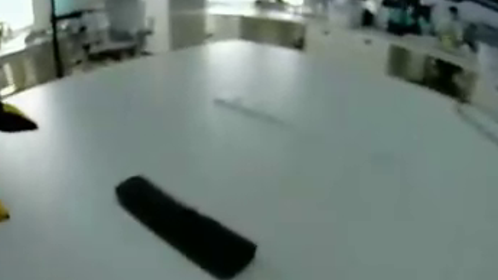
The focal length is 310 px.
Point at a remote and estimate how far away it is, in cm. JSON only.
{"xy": [185, 228], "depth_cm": 25.0}
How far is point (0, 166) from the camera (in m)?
0.35
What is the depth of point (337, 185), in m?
0.32
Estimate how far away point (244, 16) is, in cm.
290.8
